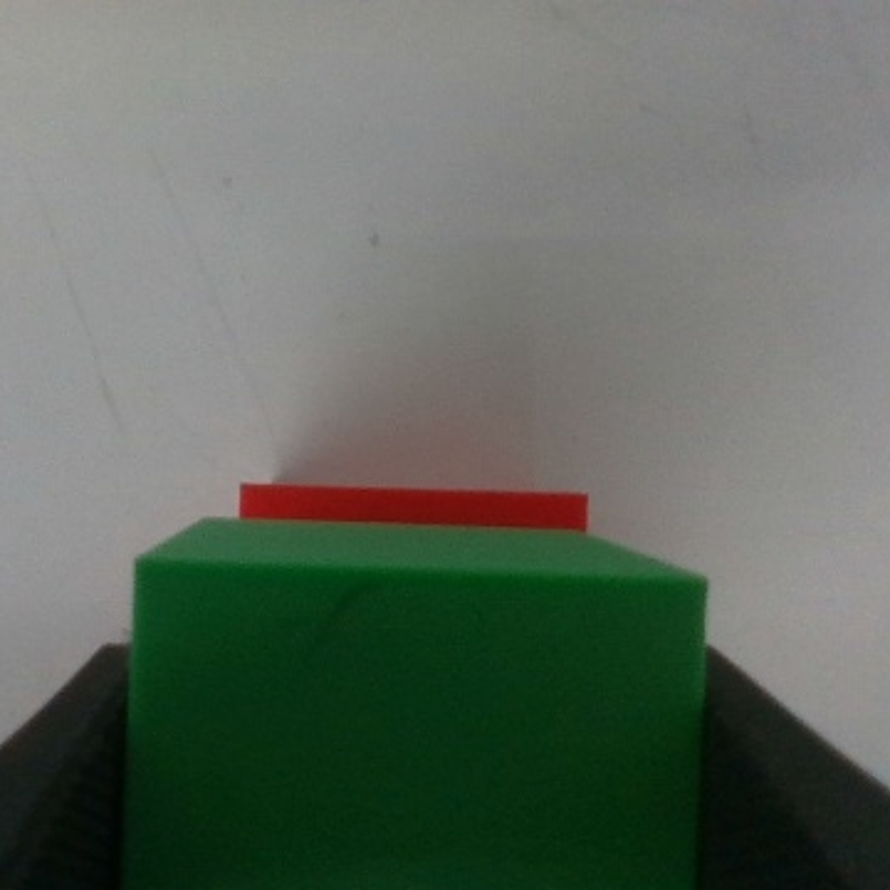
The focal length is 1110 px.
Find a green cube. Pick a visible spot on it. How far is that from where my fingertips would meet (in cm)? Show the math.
Where the fingertips would meet: pixel (383, 752), depth ≈ 11.9 cm
Green cube: pixel (416, 688), depth ≈ 10.7 cm
Forward = object depth - fingertip depth = 10.7 - 11.9 = -1.2 cm
Right of the fingertips ≈ 0.2 cm
Down from the fingertips ≈ -0.9 cm
Distance = √(forward² + right² + down²) = √((-1.2)² + 0.2² + (-0.9)²) = 1.5 cm
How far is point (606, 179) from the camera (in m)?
0.21
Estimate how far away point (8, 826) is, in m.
0.08
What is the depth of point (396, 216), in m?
0.21
